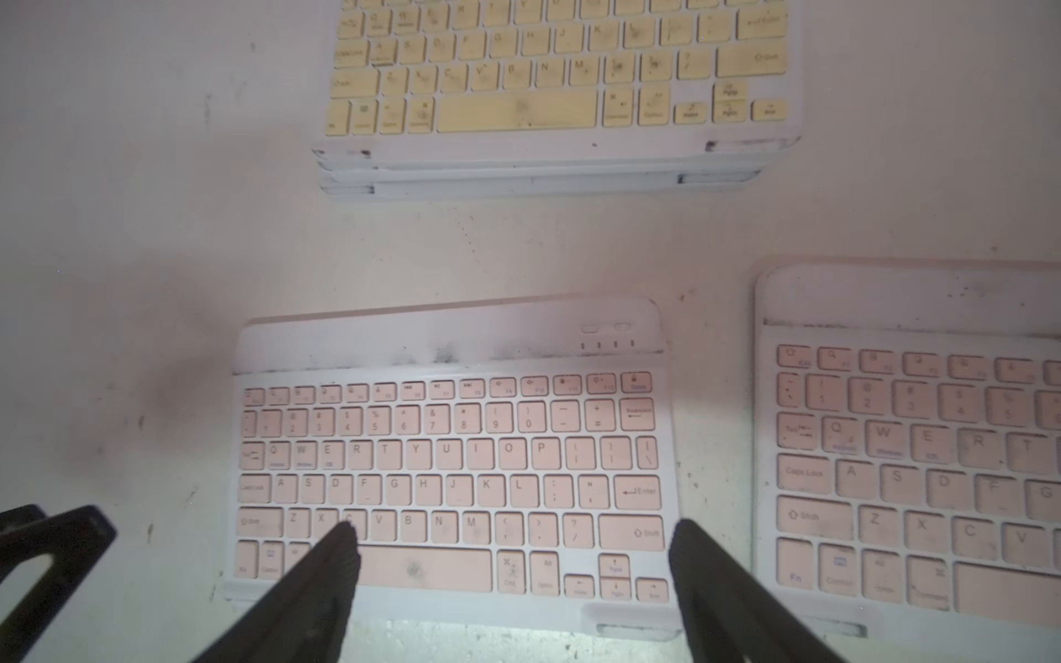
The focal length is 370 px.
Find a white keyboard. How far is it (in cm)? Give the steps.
Pixel: (495, 471)
Endpoints: (232, 459), (674, 469)
Size in the image = sqrt((674 - 232)^2 + (469 - 459)^2) = 442 px
Real size ≈ 25.3 cm
Depth = focal length * real size / size in the image = 370 * 25.3 / 442 = 21.2 cm
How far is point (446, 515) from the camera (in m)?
0.199
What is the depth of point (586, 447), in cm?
19.1
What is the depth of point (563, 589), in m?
0.186
